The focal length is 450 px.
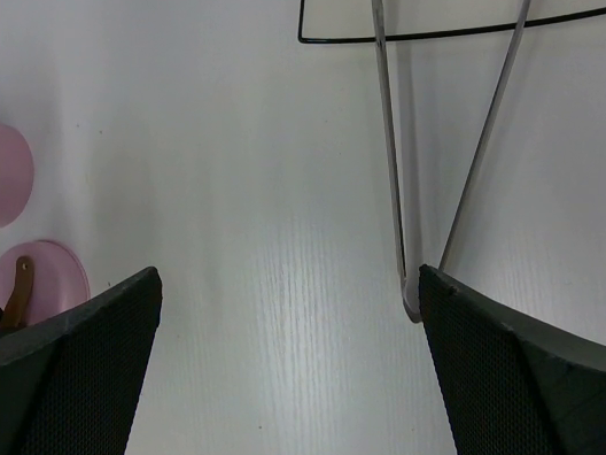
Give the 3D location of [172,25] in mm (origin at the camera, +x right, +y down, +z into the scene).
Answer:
(-112, -173, 376)

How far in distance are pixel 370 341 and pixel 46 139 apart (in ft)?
1.153

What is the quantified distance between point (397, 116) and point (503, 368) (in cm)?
24.9

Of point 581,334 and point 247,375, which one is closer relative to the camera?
point 581,334

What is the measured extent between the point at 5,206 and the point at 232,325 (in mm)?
251

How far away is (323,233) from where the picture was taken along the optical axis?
0.331 metres

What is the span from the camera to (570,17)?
278 mm

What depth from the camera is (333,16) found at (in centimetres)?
32.8

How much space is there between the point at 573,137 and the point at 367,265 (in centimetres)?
15.4

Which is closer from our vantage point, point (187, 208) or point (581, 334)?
point (581, 334)

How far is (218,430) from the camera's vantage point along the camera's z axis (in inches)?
14.03

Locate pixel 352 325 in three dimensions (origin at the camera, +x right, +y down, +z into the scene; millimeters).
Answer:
(35, 70, 323)

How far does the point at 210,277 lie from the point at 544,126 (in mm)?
261

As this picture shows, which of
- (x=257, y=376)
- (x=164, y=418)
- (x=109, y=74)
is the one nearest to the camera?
(x=257, y=376)

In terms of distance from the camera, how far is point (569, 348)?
81mm

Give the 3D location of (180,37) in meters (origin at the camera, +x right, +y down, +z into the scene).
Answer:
(-0.104, -0.162, 0.373)

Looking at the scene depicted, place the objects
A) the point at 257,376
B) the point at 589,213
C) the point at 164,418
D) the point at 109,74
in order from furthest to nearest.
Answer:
the point at 109,74
the point at 164,418
the point at 257,376
the point at 589,213

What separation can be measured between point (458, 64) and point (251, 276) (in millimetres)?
212

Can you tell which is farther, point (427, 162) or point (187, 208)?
point (187, 208)

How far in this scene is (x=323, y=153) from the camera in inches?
13.05

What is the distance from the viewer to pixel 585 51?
10.93 inches

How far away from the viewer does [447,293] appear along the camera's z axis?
0.406ft

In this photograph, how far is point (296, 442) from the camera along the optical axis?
335 millimetres
